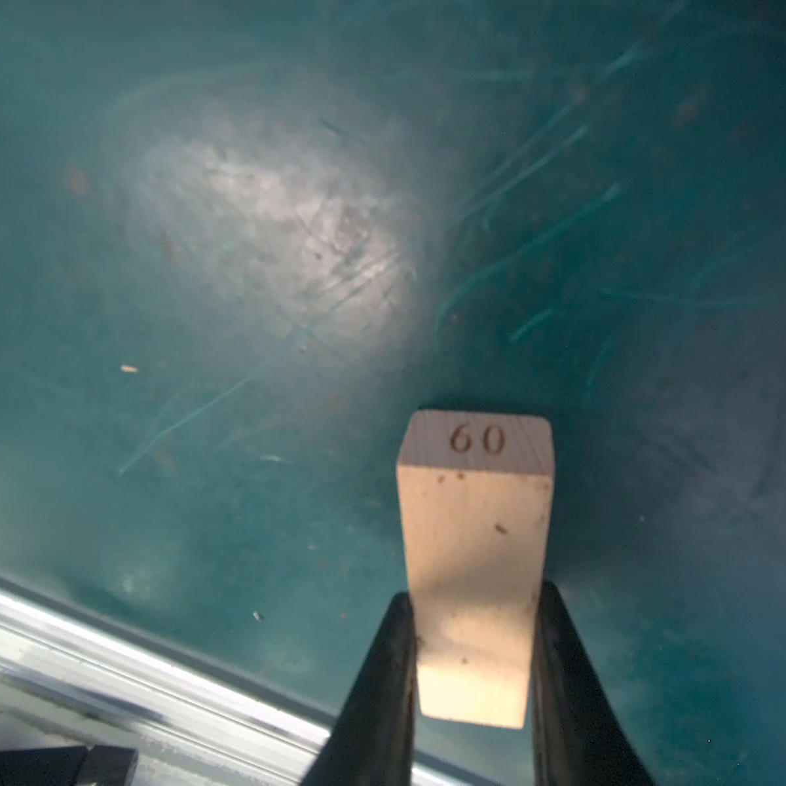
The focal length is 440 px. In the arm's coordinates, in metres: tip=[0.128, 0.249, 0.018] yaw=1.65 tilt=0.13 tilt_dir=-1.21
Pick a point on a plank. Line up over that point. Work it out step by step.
Plank: pixel (473, 460)
Where the gripper would land: (451, 614)
Error right in the image ≈ 0.005 m
Error up in the image ≈ 0.045 m
Image right, in the arm's axes = (cos(yaw), sin(yaw)) = (cos(1.65), sin(1.65)) = (-0.079, 0.997)
Image up, in the arm's axes = (-sin(yaw), cos(yaw)) = (-0.997, -0.079)
Move = error right * image right + error up * image up = 0.005 * (-0.079, 0.997) + 0.045 * (-0.997, -0.079) = (-0.045, 0.001) m
Target = tip + move = (0.128, 0.249) + (-0.045, 0.001) = (0.083, 0.250) m
Distance to move = sqrt((-0.045)^2 + 0.001^2) = 0.045 m
Lined up to begin with (within 0.02 m)? 0.045 >= 0.02, so no
